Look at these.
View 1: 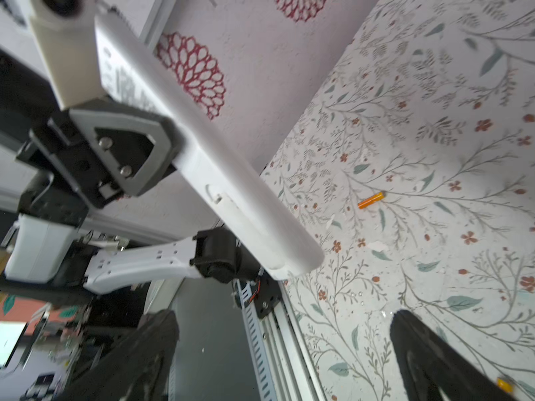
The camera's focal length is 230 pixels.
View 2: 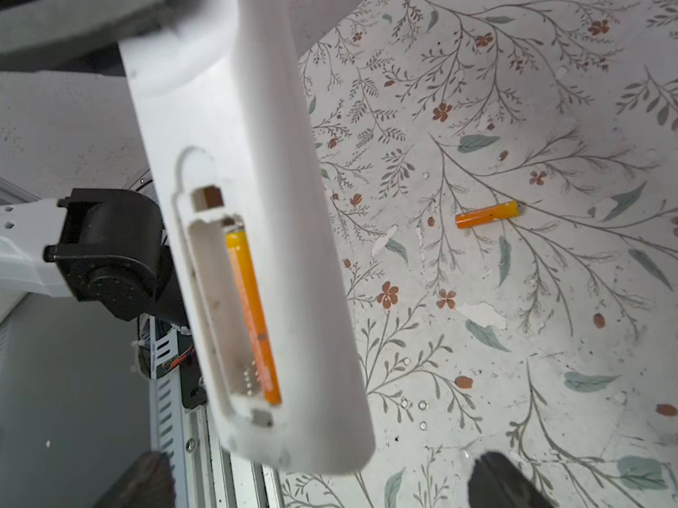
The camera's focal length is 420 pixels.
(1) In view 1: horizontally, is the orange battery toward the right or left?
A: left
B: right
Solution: B
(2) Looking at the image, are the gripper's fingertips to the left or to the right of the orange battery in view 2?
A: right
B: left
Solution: A
